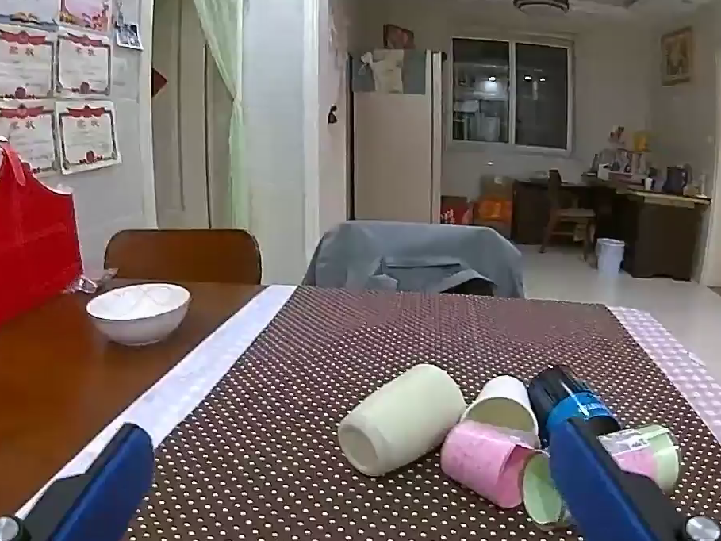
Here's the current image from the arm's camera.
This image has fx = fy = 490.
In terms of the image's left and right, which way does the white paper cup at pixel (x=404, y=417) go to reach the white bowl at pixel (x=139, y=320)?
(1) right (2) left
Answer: 2
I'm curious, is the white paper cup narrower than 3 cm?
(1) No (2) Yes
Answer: 1
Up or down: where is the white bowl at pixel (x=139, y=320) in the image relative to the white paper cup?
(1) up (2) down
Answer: 1
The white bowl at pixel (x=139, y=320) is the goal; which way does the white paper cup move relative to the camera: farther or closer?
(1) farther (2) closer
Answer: 1
